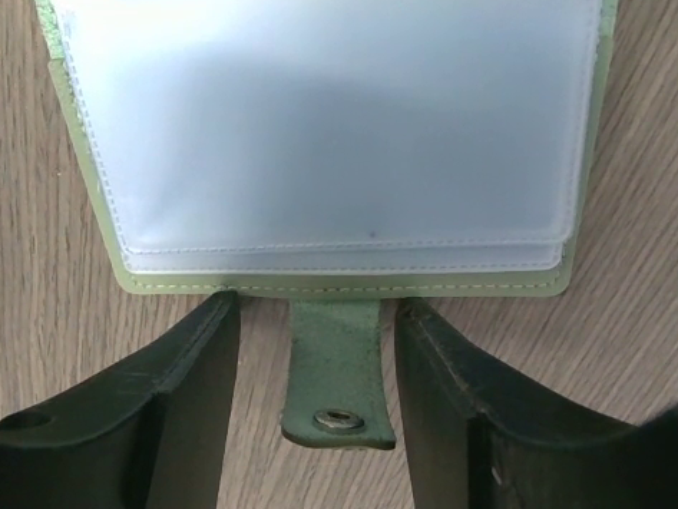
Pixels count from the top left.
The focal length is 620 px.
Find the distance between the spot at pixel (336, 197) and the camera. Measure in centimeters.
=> approx. 12.5 cm
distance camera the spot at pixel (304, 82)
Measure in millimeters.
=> approx. 112 mm
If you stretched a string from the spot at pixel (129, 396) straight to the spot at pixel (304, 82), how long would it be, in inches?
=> approx. 2.4 in
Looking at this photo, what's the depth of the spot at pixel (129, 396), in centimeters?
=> approx. 8.4 cm
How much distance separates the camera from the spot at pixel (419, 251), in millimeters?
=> approx. 131 mm
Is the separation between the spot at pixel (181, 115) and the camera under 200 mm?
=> yes
